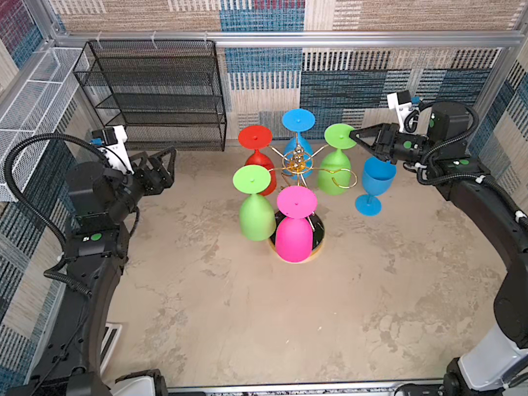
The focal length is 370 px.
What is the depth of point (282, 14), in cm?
93.1
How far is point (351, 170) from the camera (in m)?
0.892
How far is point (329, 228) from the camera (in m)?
1.018
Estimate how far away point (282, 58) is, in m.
1.036
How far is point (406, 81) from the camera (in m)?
1.106
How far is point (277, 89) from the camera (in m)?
1.121
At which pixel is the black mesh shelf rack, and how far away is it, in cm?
(157, 86), 110.2 cm
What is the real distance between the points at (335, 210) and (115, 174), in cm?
60.4
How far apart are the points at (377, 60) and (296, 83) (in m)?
0.237
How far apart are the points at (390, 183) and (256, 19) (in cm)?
54.0
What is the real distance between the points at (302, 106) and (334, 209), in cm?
34.3
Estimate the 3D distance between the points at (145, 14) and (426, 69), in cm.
78.1
